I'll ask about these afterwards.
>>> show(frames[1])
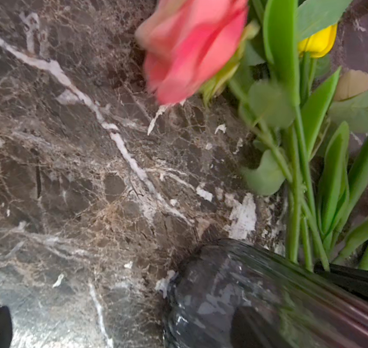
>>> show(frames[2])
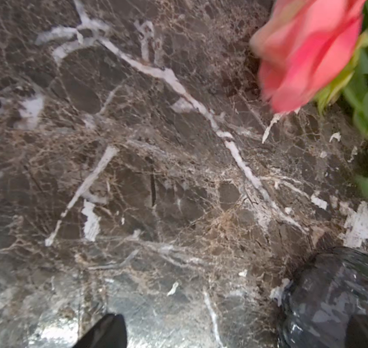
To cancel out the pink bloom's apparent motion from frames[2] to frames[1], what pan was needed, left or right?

left

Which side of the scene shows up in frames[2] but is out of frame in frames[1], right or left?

left

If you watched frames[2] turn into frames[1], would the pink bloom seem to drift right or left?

left

